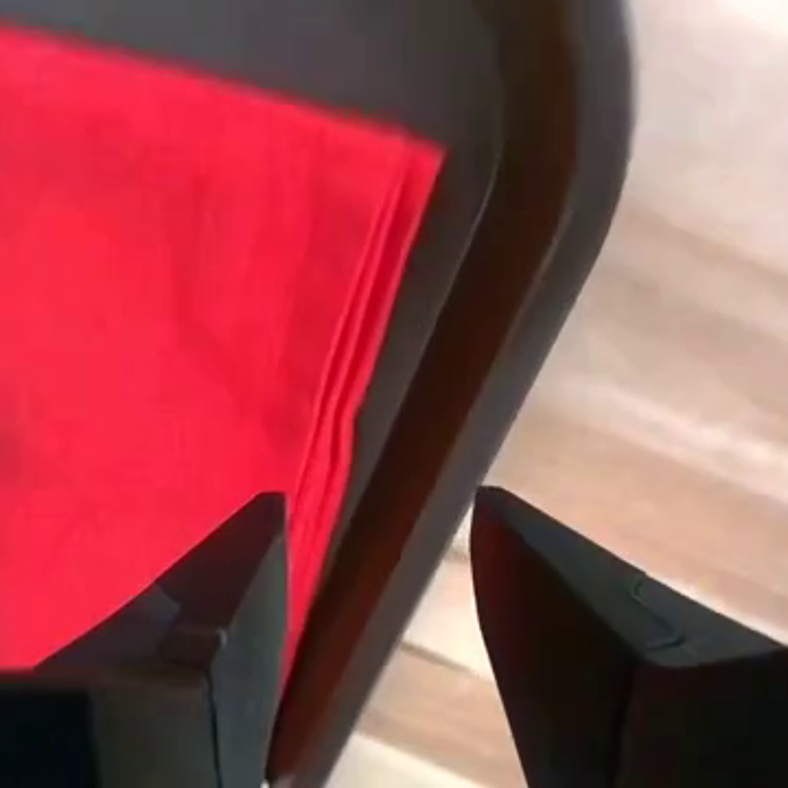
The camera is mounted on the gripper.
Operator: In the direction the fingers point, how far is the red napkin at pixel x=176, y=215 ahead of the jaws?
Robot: 0.075 meters along the approach axis.
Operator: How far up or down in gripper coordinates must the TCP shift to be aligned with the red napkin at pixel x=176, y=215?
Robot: Move 0.036 meters up.
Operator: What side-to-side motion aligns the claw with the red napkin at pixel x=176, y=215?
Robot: I'd say 0.041 meters left.
